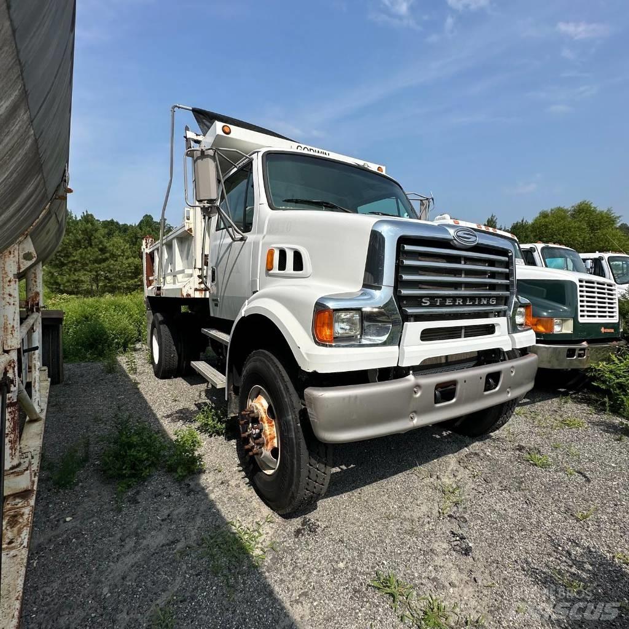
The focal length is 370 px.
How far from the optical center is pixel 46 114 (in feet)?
4.18

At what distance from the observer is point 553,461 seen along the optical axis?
3275 millimetres

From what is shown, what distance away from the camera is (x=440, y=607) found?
71.2 inches

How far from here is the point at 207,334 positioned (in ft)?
13.3

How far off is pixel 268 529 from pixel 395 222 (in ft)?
6.92

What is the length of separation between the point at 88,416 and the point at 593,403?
244 inches

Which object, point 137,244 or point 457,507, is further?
point 137,244

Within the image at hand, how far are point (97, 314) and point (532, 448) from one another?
11.8m

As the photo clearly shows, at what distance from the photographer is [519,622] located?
1760 mm

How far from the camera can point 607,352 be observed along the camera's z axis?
4551 millimetres

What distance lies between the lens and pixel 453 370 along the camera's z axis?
2.62 metres

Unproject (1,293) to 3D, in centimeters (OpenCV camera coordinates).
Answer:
(-191, -13, 226)

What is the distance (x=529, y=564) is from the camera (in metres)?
2.10

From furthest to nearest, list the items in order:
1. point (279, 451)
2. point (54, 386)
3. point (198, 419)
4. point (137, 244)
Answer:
point (137, 244) > point (54, 386) > point (198, 419) > point (279, 451)

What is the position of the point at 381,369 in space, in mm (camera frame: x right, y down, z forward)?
(424, 350, 2354)

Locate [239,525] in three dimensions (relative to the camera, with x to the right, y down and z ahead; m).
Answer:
(-0.48, 1.37, 2.40)

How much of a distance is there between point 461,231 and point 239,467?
2.53 meters

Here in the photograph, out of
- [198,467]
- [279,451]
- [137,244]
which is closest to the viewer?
[279,451]

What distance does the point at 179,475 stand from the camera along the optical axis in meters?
2.92

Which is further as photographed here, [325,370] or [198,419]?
[198,419]

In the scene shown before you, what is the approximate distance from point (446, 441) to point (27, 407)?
3.50 meters

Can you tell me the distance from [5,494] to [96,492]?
2.33 feet

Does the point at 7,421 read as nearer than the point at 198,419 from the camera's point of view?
Yes
